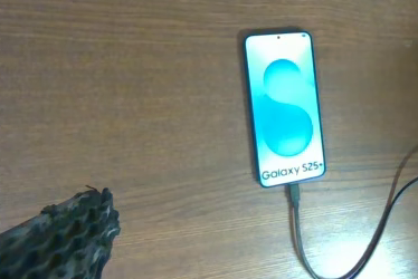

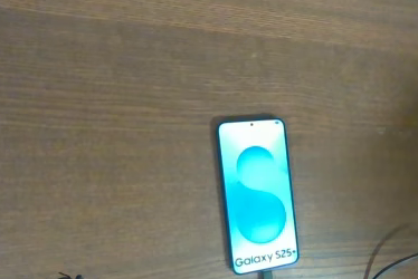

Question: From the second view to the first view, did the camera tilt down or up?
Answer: down

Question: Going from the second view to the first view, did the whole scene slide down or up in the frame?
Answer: up

